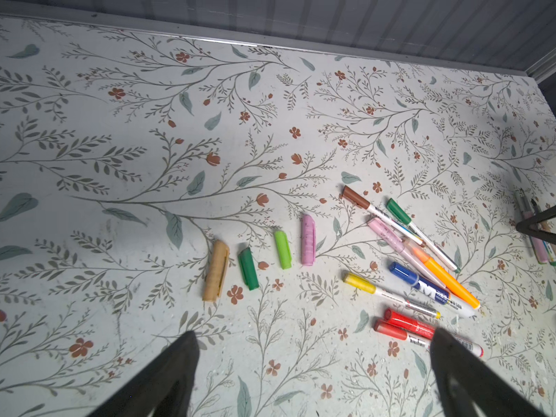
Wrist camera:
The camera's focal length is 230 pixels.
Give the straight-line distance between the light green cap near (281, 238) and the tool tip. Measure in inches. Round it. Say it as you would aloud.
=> seven inches
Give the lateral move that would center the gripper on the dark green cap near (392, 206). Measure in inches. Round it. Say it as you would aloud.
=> five inches right
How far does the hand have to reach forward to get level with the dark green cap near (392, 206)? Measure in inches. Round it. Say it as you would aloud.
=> ten inches
